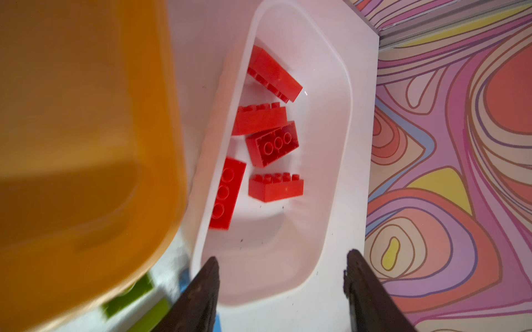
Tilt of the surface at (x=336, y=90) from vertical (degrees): 9
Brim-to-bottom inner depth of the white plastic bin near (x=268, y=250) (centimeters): 6
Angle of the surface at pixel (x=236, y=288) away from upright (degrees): 4
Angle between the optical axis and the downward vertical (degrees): 41
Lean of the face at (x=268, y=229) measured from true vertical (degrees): 88
